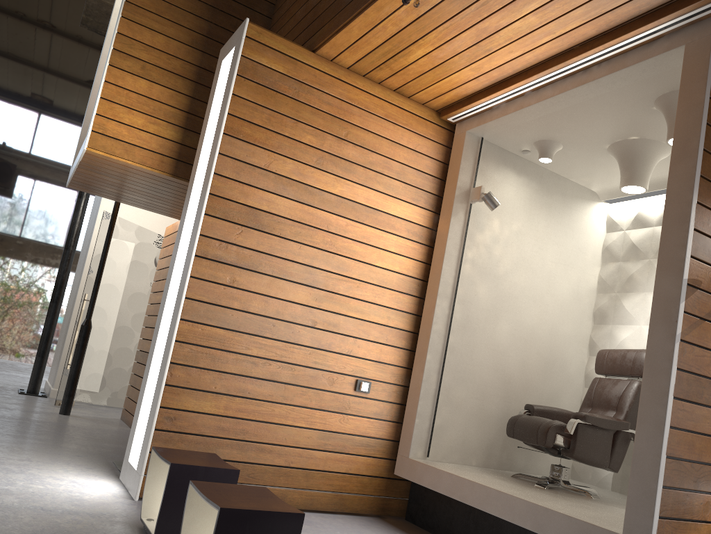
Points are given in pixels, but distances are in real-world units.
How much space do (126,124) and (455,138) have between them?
2551 millimetres

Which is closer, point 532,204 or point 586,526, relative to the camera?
point 586,526

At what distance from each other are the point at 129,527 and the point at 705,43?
3.74m

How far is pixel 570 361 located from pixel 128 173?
157 inches

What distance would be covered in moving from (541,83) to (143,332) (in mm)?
5052

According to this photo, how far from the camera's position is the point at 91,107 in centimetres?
598

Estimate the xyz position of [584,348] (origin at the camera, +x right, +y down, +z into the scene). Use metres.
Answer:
(1.95, 0.43, 5.24)

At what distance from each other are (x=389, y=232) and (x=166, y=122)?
201cm

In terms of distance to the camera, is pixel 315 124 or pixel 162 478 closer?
pixel 162 478

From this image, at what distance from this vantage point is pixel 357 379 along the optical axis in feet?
14.2

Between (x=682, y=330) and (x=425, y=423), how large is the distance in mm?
2000

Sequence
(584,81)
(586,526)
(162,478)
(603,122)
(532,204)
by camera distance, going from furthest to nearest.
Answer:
1. (532,204)
2. (603,122)
3. (584,81)
4. (162,478)
5. (586,526)

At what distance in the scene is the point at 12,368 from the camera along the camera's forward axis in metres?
10.7

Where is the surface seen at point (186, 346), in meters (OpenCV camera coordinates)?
(-1.03, 0.30, 3.76)

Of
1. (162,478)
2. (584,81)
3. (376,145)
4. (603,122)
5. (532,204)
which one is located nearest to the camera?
(162,478)

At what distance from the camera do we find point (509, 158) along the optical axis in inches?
191

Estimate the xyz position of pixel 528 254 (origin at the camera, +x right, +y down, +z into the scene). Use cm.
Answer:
(139, -34, 494)

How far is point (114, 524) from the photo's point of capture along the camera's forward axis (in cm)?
307

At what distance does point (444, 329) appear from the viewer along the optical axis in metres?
4.51

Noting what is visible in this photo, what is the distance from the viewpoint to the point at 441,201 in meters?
4.74

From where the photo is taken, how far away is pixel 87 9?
823 centimetres

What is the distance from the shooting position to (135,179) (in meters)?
5.19

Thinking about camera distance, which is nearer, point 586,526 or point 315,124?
point 586,526
